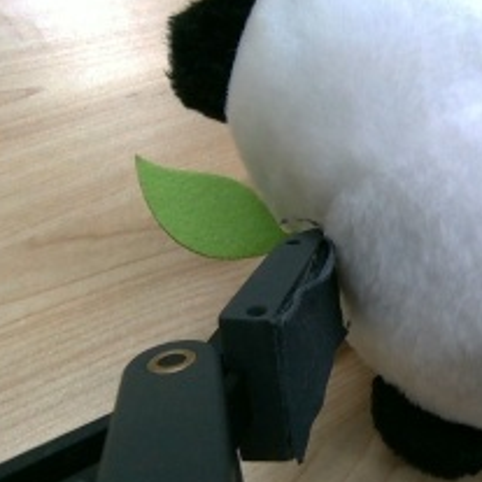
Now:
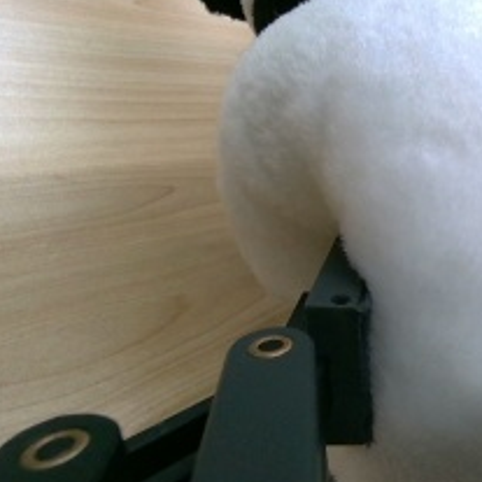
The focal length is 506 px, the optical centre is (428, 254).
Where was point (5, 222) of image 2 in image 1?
[131, 73]
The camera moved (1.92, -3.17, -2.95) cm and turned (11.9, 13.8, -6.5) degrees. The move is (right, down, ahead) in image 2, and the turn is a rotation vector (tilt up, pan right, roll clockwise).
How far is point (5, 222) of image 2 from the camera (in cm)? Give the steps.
In image 1: (131, 73)
Lens distortion: too large to triangulate
Depth ≈ 19.3 cm
